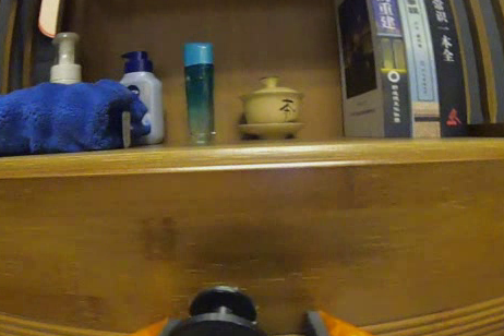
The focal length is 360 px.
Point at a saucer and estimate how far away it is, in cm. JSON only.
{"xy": [263, 130], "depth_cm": 44.3}
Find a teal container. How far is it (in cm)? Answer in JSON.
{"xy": [195, 48], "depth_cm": 42.8}
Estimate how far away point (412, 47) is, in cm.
33.6
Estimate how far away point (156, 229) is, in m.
0.163
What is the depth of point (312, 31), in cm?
50.2
